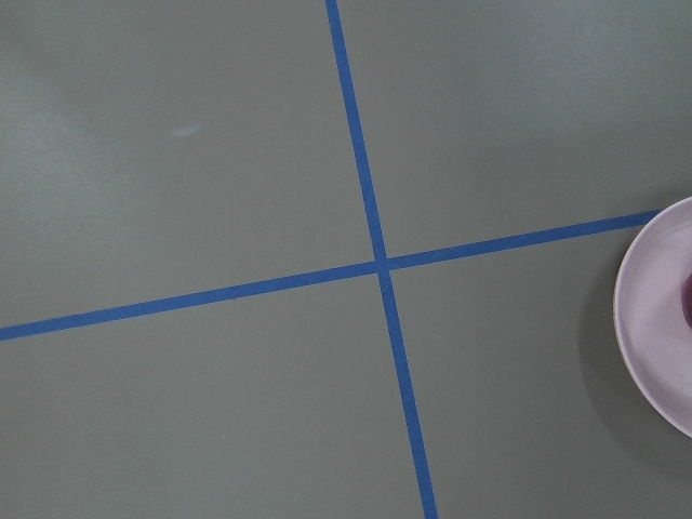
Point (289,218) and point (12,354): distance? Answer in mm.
247 mm.
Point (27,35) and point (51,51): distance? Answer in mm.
28 mm.
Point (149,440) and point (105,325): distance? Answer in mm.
98 mm.
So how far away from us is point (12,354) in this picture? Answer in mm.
401 mm.
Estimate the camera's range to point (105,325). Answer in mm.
404 mm.
